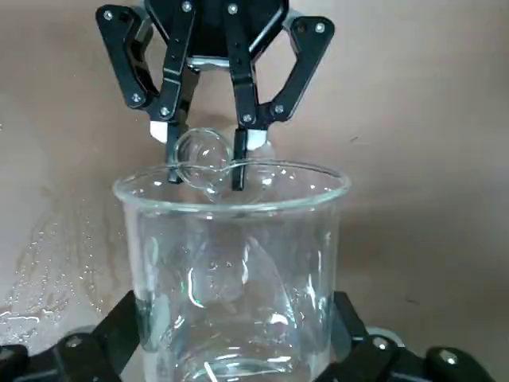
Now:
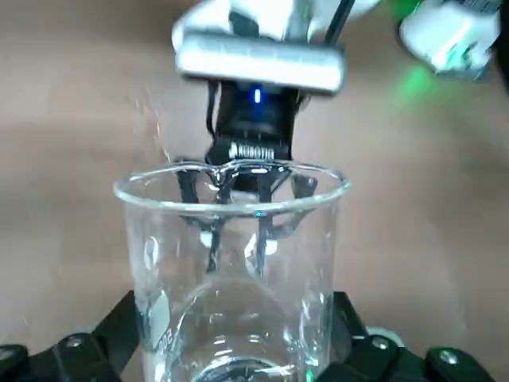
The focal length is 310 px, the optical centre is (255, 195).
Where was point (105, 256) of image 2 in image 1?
[97, 171]
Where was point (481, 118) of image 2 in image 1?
out of view
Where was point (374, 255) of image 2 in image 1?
[425, 147]
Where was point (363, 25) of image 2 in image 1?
out of view
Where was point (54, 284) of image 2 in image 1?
[49, 205]
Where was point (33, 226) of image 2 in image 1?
[9, 142]
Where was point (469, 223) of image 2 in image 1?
out of view
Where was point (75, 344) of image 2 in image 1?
on the gripper
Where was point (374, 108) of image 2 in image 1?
out of view
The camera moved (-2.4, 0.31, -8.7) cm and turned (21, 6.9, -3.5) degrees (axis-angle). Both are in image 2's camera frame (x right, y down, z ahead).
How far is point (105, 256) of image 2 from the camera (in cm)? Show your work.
Match in image 1: (97, 171)
Lens distortion: small
Corrected for the turn = (97, 171) rotated by (-21, -6.9, 3.5) degrees = (38, 278)
Parallax in x = 38 - 105 = -67 px
Pixels from centre = 38 - 255 = -217 px
Depth = (focal length · move right - pixels from centre · move ahead) / parallax = (310 · (-2.4) - (-217) · (-8.7)) / (-67) = (-744 - 1887.9) / (-67) = -2631.9 / (-67) = 39.3 cm
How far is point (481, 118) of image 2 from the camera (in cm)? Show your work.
Match in image 1: out of view, so can't triangulate
Depth ≈ 65.9 cm
